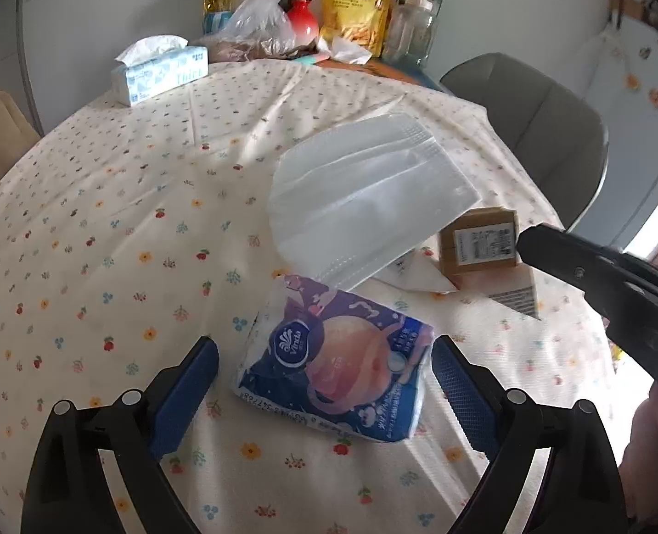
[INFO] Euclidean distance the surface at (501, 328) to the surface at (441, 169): 0.099m
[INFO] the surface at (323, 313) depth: 0.113m
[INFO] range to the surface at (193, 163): 0.192m
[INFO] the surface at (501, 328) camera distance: 0.144m
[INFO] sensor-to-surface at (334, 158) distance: 0.146m
